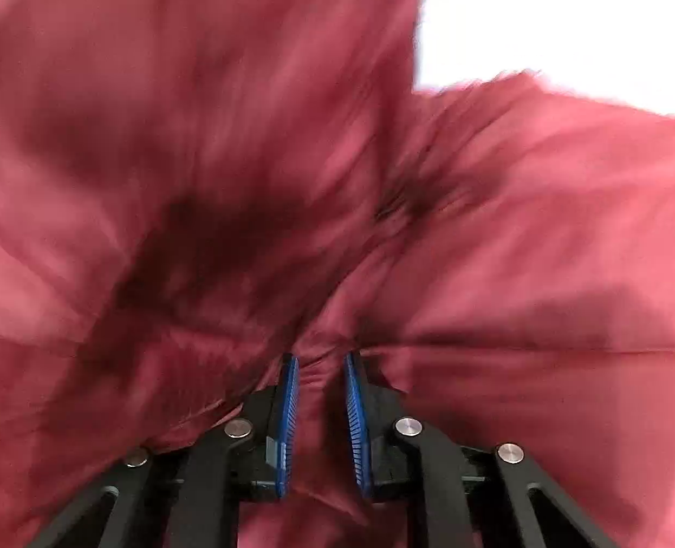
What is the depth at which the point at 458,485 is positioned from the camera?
0.183 feet

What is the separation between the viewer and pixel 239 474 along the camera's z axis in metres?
0.06

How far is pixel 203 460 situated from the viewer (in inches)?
2.40

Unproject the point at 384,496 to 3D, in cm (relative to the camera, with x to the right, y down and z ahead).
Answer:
(1.2, 5.1, 6.4)

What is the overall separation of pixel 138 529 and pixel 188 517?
1.4 centimetres

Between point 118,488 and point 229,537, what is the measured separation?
0.03 meters

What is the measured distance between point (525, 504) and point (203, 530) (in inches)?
2.54

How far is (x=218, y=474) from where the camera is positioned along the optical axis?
0.190ft

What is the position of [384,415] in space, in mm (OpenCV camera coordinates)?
(13, 38, 84)

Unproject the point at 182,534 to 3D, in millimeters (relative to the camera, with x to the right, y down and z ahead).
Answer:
(-27, 47, 41)

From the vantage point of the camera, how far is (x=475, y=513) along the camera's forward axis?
6.3 cm

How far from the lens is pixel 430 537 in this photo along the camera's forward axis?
1.74 inches

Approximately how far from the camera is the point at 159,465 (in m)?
0.06

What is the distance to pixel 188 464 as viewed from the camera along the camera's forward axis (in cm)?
5.9

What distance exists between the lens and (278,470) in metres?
0.07

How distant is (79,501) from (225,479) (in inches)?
1.43

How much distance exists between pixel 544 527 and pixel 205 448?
8.2cm
